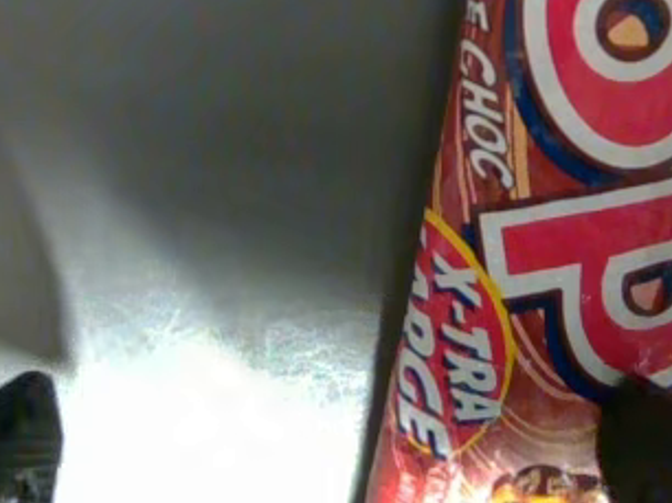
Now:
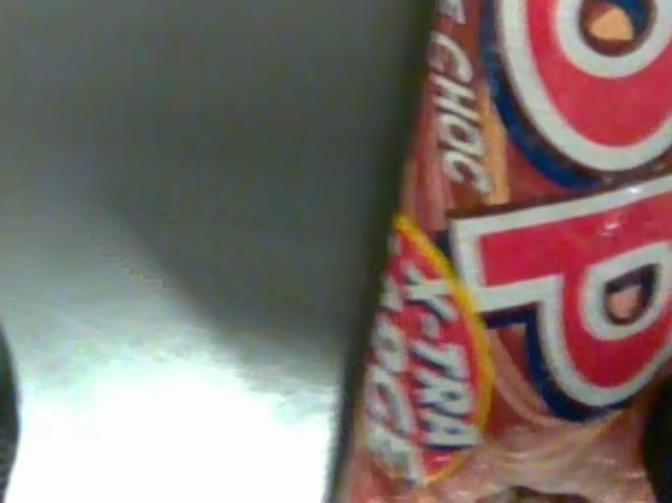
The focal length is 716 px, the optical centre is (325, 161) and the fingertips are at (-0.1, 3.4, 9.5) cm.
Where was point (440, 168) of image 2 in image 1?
[466, 165]
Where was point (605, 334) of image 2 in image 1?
[625, 322]
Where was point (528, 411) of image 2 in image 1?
[552, 390]
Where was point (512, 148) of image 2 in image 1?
[534, 146]
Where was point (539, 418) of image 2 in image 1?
[563, 397]
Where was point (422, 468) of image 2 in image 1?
[450, 443]
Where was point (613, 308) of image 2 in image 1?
[635, 298]
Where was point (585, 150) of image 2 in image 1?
[604, 149]
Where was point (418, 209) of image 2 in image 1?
[445, 204]
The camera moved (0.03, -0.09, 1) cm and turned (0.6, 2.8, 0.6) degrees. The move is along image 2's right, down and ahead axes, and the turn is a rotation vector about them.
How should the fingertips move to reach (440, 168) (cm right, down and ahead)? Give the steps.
Same point in image 1: (466, 165)
Lens distortion: small
Without the rotation = (466, 165) rotated by (-0.6, -2.8, -0.6) degrees = (430, 171)
Parallax in x = 430 - 440 = -10 px
Pixels from centre = 430 - 325 = 105 px
Depth = (focal length × move right - pixels from centre × move ahead) / parallax = (716 × 0.03 - 105 × 1) / (-10) = (21.48 - 105) / (-10) = -83.52 / (-10) = 8.4 cm
Right of the camera = (x - centre x) × depth / focal length = (440 - 325) × 8.4 / 716 = 1.3 cm
Down from the camera = (y - centre y) × depth / focal length = (168 - 161) × 8.4 / 716 = 0.1 cm
Offset = (right, down, depth) - fingertips = (1.3, 0.1, 8.4) - (-0.1, 3.4, 9.5) = (1.4, -3.3, -1.1) cm
Between the fingers? no
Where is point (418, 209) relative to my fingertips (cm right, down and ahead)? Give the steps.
Same point in image 1: (445, 204)
Lens distortion: small
Without the rotation = (445, 204) rotated by (-0.6, -2.8, -0.6) degrees = (410, 210)
Parallax in x = 410 - 418 = -8 px, too small to triangulate
Depth ≈ 8.2 cm
Right of the camera = (x - centre x) × depth / focal length = (418 - 325) × 8.2 / 716 = 1.1 cm
Down from the camera = (y - centre y) × depth / focal length = (209 - 161) × 8.2 / 716 = 0.5 cm
Offset = (right, down, depth) - fingertips = (1.1, 0.5, 8.2) - (-0.1, 3.4, 9.5) = (1.2, -2.9, -1.3) cm
Between the fingers? no
